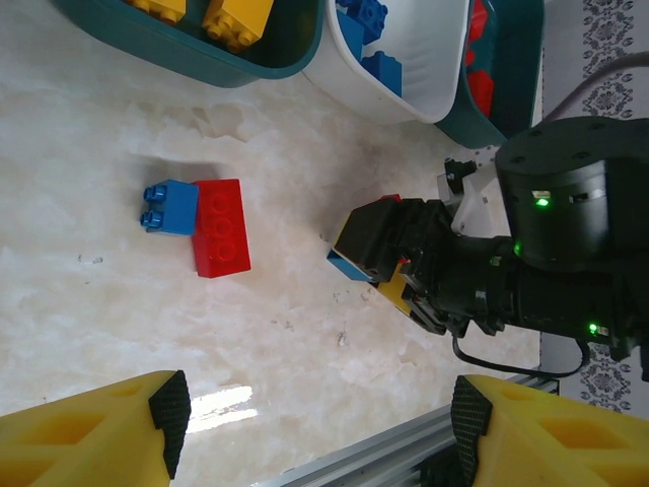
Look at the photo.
end effector to the long red brick located at (222, 228) axial - 17.4 centimetres
end effector to the small blue brick located at (170, 206) axial - 15.3 centimetres
